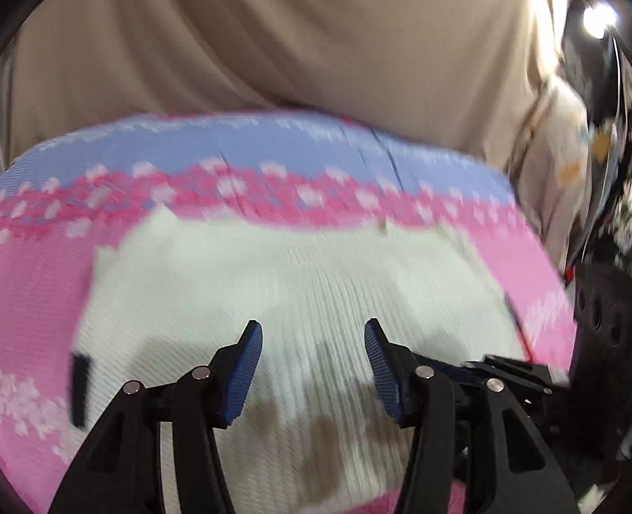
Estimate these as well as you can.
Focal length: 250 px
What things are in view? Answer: Black gripper, cream ribbed fabric, pink and blue patterned cloth, beige fabric, bright light
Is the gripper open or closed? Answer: The gripper is open.
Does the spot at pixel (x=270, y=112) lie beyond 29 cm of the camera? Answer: yes
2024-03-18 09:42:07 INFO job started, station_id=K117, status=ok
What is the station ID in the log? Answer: K117
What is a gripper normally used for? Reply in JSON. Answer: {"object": "gripper", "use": "grasping and holding objects"}
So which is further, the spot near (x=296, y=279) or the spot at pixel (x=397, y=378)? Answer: spot near (x=296, y=279)
